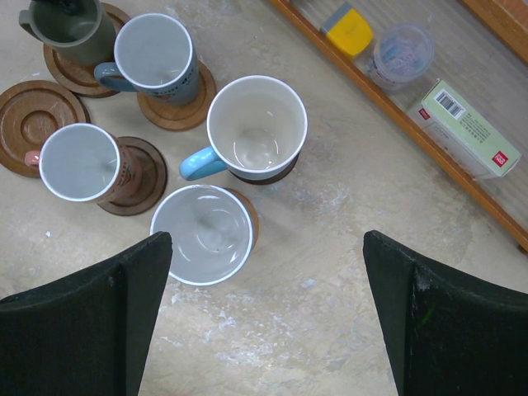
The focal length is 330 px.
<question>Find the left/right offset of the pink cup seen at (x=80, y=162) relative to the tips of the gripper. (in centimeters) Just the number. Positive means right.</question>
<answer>-18.3</answer>
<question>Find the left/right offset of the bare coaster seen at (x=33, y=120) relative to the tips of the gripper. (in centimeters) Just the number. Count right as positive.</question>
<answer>-26.5</answer>
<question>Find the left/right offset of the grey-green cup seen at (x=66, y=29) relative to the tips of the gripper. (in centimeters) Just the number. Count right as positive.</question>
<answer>-21.4</answer>
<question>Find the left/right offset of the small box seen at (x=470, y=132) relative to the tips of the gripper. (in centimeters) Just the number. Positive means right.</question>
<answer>+20.6</answer>
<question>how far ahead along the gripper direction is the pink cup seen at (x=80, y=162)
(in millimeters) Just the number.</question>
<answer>144</answer>
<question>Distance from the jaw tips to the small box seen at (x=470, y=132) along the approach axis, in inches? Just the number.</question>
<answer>7.0</answer>
